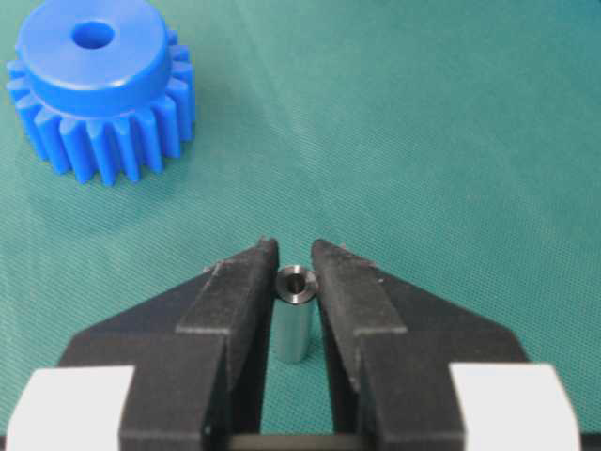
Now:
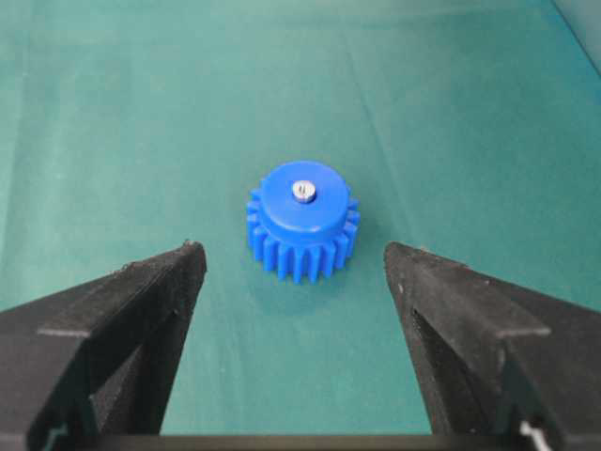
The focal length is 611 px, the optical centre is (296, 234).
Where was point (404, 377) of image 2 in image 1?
hidden
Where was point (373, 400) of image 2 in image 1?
hidden
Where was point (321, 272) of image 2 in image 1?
[144, 164]
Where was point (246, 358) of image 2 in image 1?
[26, 309]
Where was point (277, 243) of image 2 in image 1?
[58, 120]
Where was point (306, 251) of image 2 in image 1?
[108, 127]
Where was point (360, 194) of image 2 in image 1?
[201, 53]
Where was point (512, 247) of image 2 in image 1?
[423, 106]
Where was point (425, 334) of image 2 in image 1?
on the gripper
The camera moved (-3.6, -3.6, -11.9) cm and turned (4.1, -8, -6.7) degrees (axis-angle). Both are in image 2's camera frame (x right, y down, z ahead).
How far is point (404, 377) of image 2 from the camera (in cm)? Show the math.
Same point in image 1: hidden, so can't triangulate
Depth by eye ≈ 32.5 cm
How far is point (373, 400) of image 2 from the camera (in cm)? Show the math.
Same point in image 1: hidden, so can't triangulate
Depth by eye ≈ 31.7 cm
